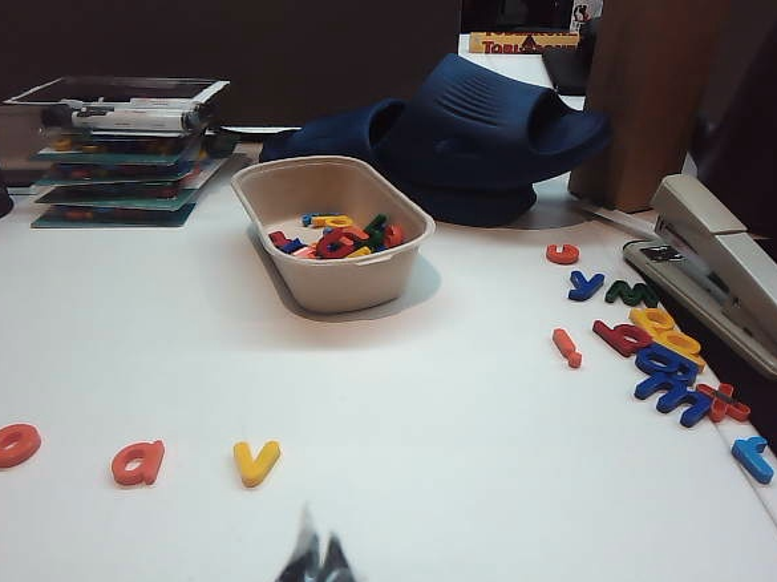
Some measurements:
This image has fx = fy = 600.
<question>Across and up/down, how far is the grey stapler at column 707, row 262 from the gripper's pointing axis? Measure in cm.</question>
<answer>21.4cm right / 9.1cm down</answer>
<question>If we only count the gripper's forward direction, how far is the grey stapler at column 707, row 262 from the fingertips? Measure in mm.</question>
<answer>292mm</answer>
